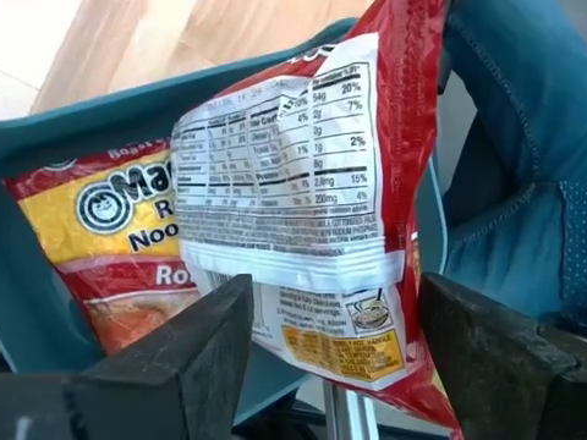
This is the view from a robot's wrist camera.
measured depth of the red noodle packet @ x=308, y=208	10.2 centimeters
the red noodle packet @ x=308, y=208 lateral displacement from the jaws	Left by 0.8 centimeters
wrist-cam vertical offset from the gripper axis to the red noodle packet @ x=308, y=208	Up by 2.4 centimeters
